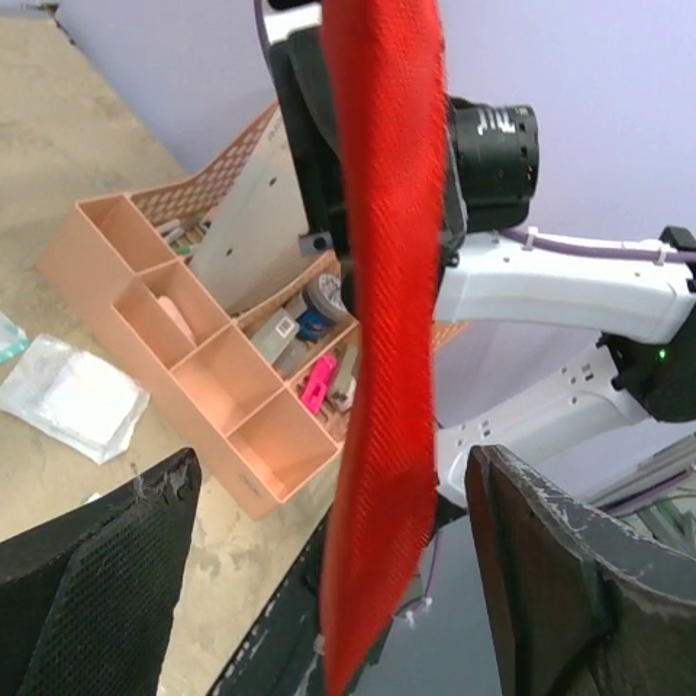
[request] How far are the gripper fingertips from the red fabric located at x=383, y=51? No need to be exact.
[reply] 0.09 metres.
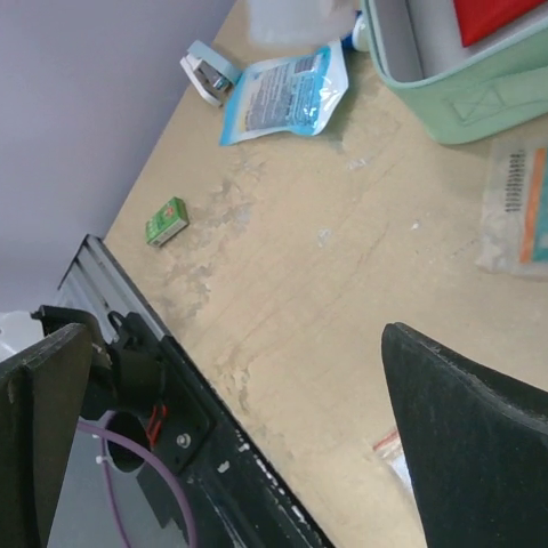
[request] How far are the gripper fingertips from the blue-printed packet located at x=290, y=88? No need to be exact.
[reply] 0.40 metres.
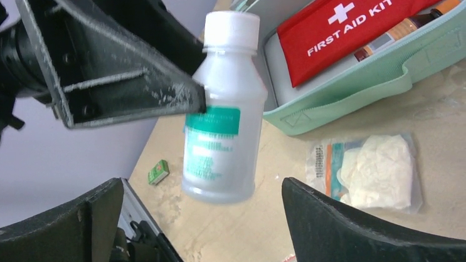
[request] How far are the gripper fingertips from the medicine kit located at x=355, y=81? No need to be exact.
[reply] 0.24 metres.
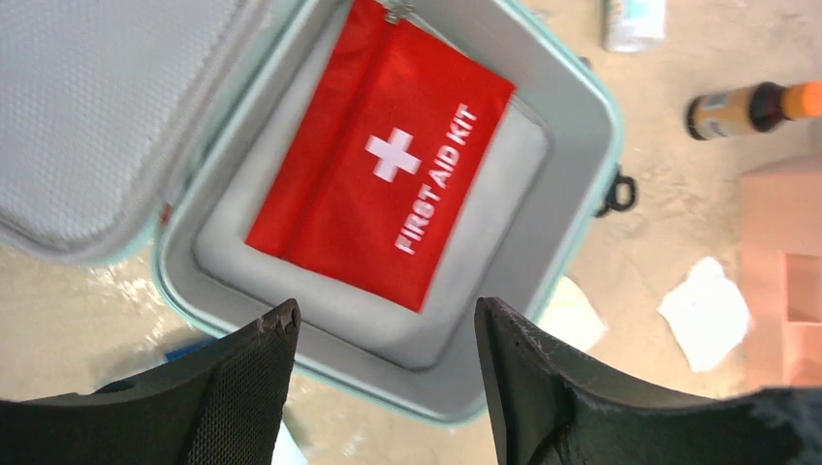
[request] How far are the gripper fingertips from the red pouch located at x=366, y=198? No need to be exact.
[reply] 0.15 metres.
